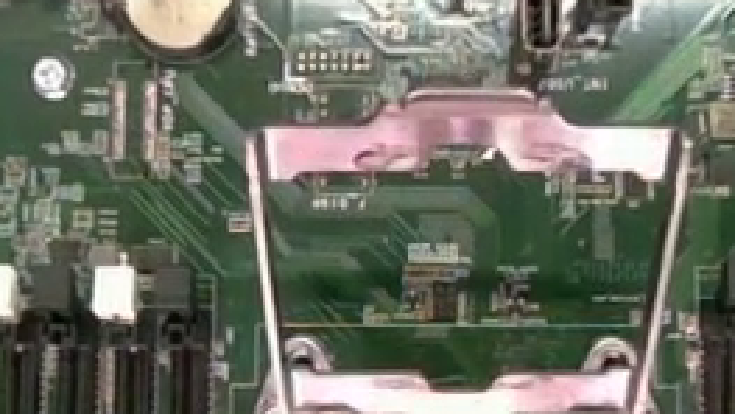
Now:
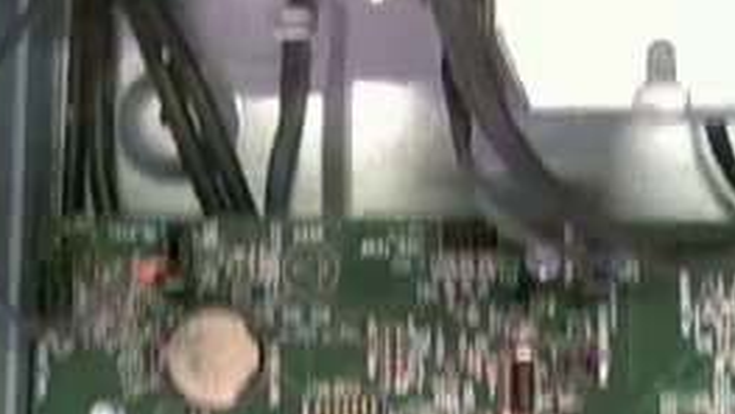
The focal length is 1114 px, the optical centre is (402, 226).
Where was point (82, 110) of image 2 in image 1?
out of view
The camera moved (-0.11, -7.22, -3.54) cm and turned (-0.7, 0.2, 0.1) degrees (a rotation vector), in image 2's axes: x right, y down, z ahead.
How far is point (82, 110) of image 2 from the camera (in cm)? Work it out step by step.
In image 1: out of view, so can't triangulate
Depth by eye ≈ 25.9 cm
